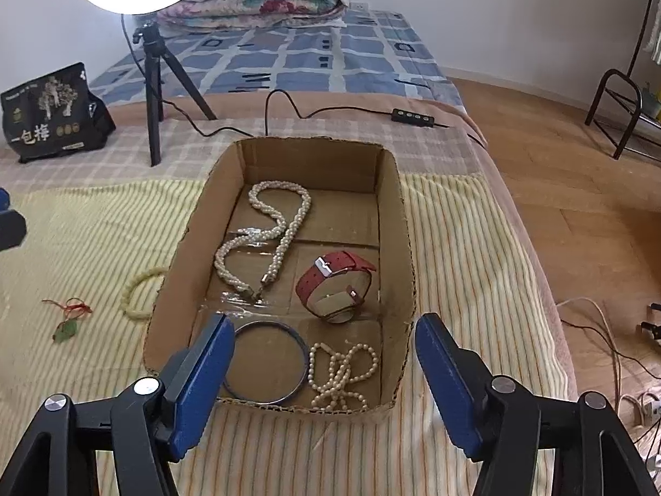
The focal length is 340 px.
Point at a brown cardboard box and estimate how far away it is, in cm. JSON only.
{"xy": [351, 179], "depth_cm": 36.6}
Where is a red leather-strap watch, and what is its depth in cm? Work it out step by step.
Location: (330, 307)
Edges: (316, 315), (353, 253)
Span in the image = √((353 − 316)² + (315 − 253)²) = 72 px
Actual span ≈ 5.6 cm
Depth = focal length × actual span ÷ span in the image = 340 × 5.6 ÷ 72 = 26.4 cm
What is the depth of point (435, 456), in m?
0.20
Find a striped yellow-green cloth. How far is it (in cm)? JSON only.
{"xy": [278, 495], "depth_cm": 17.7}
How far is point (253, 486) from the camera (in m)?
0.18
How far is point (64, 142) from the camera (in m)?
0.43
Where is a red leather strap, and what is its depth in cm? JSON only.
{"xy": [332, 263], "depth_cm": 23.9}
